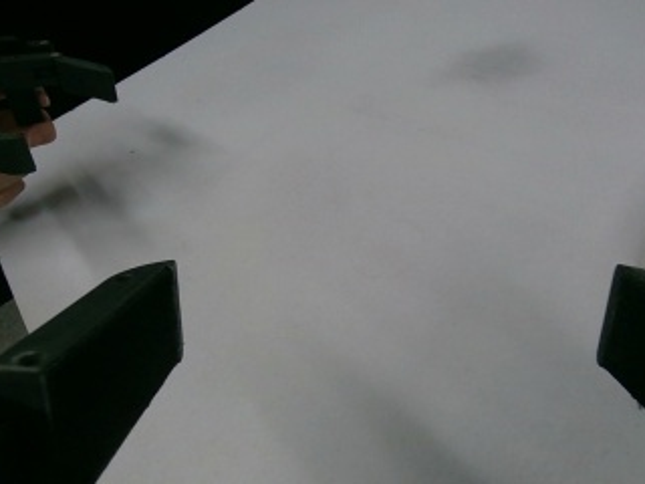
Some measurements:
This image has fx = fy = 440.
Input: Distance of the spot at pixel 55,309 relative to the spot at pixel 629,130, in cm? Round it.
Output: 36 centimetres
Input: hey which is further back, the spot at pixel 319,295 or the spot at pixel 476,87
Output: the spot at pixel 476,87
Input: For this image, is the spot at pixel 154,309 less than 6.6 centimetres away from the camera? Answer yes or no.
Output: no
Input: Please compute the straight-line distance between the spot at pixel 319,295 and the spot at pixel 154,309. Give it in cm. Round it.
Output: 14 centimetres
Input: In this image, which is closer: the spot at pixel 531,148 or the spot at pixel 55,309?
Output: the spot at pixel 531,148
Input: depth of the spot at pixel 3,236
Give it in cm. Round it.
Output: 38 centimetres
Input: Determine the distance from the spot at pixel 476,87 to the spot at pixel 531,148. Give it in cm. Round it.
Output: 8 centimetres
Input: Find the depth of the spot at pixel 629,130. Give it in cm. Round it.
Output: 23 centimetres
